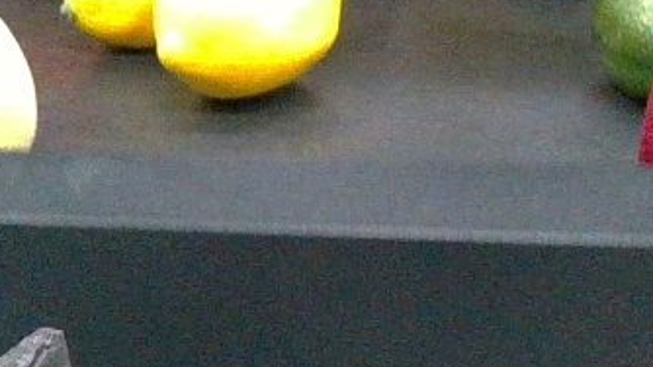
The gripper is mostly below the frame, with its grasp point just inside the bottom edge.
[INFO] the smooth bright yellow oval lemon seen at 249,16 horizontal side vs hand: left
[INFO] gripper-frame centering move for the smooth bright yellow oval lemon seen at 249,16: 4 cm left and 3 cm down
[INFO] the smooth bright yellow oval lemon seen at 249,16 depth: 31 cm
